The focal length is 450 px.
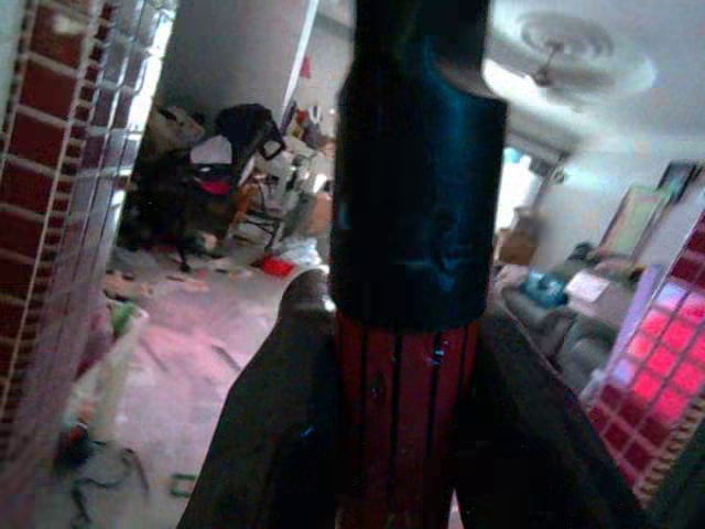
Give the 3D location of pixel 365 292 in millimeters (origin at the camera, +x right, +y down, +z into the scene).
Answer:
(1, 4, 60)

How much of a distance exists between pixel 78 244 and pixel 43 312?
0.290 ft

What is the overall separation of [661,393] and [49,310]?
899mm

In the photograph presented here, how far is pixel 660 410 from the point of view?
0.719 m

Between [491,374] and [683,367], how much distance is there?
0.832 meters

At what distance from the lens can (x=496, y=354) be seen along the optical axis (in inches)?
2.50

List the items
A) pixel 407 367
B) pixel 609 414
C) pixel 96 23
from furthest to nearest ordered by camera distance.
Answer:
pixel 609 414 > pixel 96 23 > pixel 407 367

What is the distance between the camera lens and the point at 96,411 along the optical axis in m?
1.217

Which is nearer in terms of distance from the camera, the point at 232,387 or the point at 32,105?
the point at 232,387

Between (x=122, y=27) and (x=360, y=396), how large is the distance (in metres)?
0.550

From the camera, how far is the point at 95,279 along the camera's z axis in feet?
2.087

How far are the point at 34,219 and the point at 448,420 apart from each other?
1.845ft

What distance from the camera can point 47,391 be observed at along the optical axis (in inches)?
24.29

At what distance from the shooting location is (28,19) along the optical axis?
1.365ft

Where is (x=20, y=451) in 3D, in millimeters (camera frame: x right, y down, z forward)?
(-445, 249, 598)

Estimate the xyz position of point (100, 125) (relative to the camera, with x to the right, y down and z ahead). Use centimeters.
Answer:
(-28.3, -15.4, 49.7)

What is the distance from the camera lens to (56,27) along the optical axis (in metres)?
0.426

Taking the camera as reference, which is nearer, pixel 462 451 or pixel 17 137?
pixel 462 451

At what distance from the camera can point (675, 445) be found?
0.681 m

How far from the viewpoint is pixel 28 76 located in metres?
0.434

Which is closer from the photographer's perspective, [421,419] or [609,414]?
[421,419]

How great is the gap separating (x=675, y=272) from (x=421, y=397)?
2.996 feet

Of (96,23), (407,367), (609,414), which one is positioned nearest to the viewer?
(407,367)
